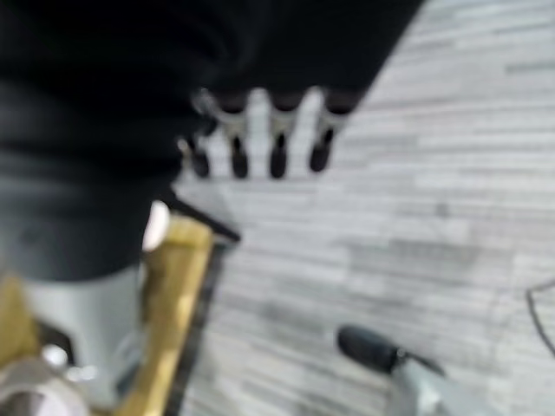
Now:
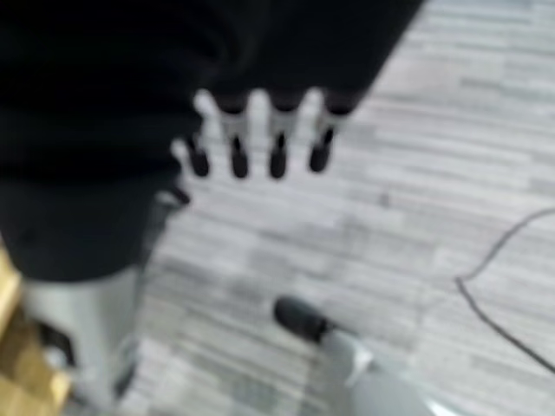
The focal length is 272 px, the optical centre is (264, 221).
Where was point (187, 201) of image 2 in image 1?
[238, 239]
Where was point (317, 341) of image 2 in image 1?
[389, 372]
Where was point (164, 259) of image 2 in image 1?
[225, 297]
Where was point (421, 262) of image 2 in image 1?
[498, 273]
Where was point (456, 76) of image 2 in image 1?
[499, 65]
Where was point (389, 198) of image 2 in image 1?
[448, 207]
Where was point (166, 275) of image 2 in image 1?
[229, 311]
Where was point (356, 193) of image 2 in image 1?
[408, 207]
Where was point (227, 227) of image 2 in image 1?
[279, 259]
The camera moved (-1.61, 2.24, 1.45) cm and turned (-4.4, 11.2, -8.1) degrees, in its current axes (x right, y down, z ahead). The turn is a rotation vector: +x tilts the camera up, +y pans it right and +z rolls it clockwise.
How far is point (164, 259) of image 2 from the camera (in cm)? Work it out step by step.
Same point in image 1: (225, 297)
Lens distortion: small
Corrected for the turn = (225, 297) rotated by (4.4, -11.2, 8.1) degrees = (160, 268)
Disparity in y = 268 - 259 = 9 px, too small to triangulate
Depth ≈ 65.6 cm
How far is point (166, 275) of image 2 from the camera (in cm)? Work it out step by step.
Same point in image 1: (229, 311)
Lens distortion: small
Corrected for the turn = (229, 311) rotated by (4.4, -11.2, 8.1) degrees = (163, 282)
Disparity in y = 282 - 275 = 7 px, too small to triangulate
Depth ≈ 64.2 cm
